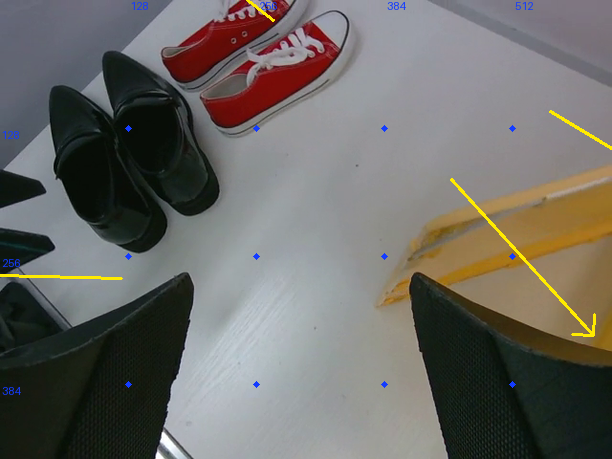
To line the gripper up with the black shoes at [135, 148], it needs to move 8 in left.
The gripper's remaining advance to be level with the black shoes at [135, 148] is 12 in.
